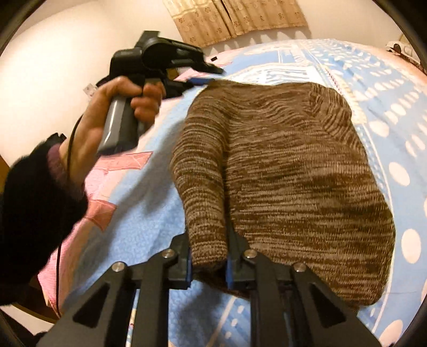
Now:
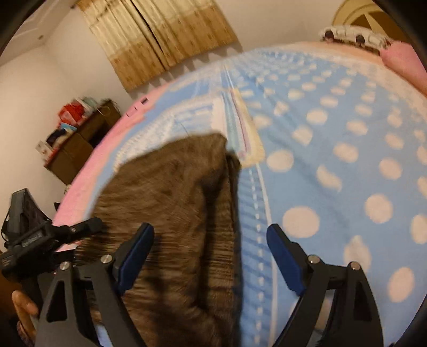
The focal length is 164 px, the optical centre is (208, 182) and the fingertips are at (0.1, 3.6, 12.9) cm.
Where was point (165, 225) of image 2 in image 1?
[325, 135]
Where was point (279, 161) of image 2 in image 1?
[378, 128]
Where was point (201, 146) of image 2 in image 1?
[327, 93]
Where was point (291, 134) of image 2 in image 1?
[383, 113]
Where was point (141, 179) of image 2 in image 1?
[267, 102]
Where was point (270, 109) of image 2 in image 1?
[362, 90]
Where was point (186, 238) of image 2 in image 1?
[352, 147]
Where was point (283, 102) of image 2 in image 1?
[372, 88]
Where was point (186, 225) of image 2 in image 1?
[347, 138]
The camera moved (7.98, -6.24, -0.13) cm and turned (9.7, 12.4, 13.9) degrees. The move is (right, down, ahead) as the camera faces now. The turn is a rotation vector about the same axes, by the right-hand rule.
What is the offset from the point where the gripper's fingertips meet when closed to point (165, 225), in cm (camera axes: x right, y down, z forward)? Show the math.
Same point in image 1: (325, 135)
Lens distortion: too large to triangulate
Estimated depth: about 12.5 cm
Right of the camera: about -3.4 cm
Down from the camera: about 3.5 cm
Offset = (right, down, depth) - fingertips = (-3.4, 3.5, 12.5) - (0.1, 3.6, 12.9) = (-3.5, -0.1, -0.4) cm
Would the fingertips close on that exact spot? maybe
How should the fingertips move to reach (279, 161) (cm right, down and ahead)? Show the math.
Same point in image 1: (378, 128)
Lens distortion: too large to triangulate
Estimated depth: about 14.7 cm
Right of the camera: about 6.9 cm
Down from the camera: about -2.0 cm
Offset = (right, down, depth) - fingertips = (6.9, -2.0, 14.7) - (0.1, 3.6, 12.9) = (6.8, -5.6, 1.8) cm
Would the fingertips close on that exact spot? no
